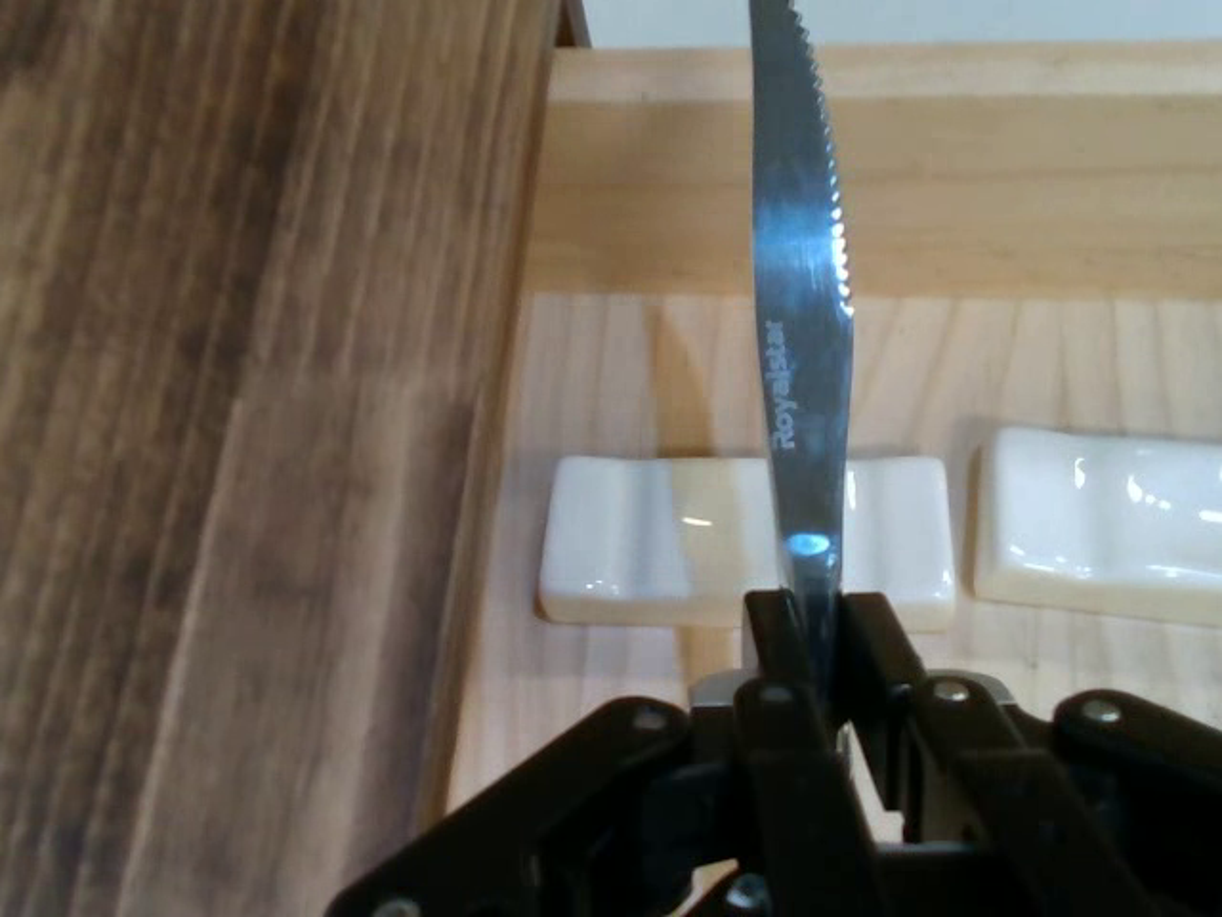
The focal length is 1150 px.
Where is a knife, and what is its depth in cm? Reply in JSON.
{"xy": [804, 314], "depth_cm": 17.6}
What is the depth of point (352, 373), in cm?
22.3
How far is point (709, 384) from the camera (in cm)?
33.6
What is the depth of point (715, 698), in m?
0.146
